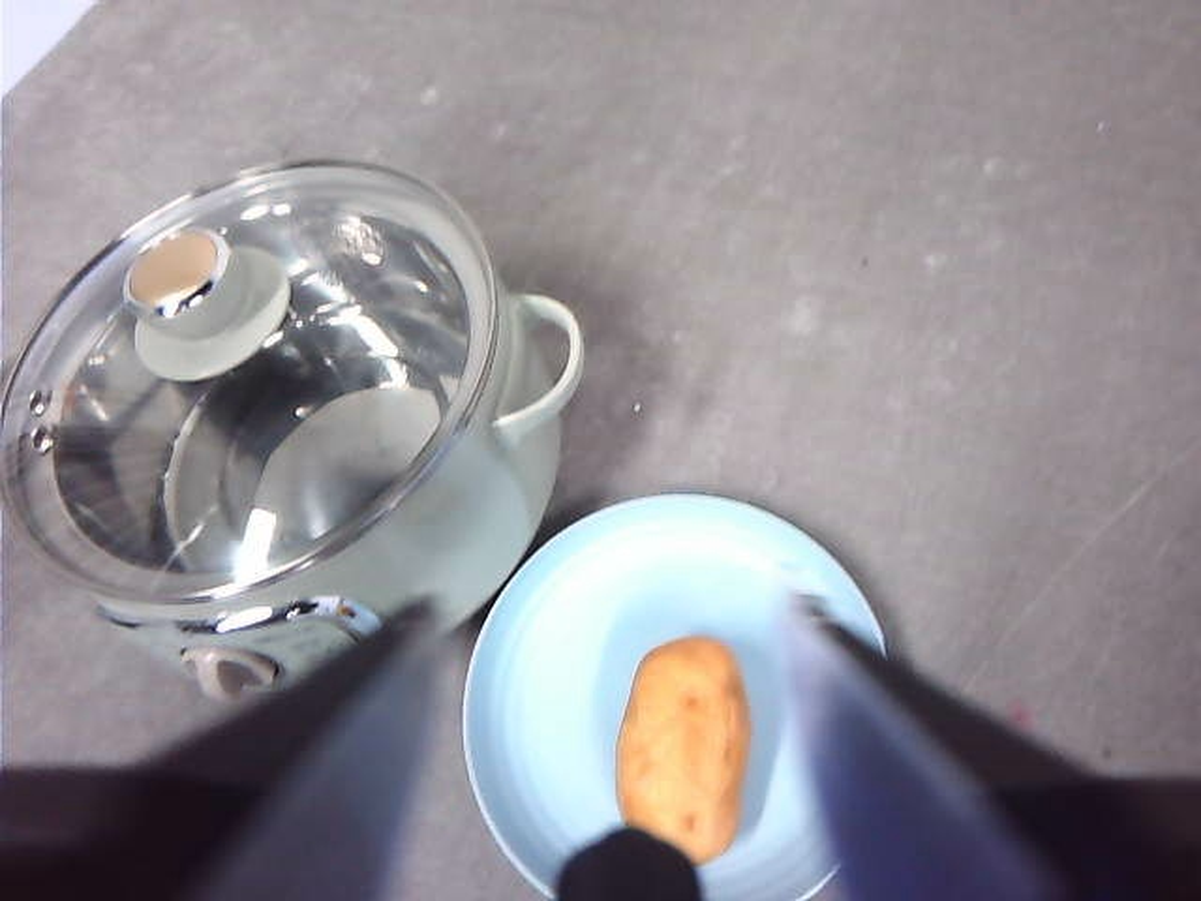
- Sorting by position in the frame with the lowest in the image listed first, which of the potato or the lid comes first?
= the potato
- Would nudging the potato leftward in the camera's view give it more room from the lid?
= no
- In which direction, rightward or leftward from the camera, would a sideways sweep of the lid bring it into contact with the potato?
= rightward
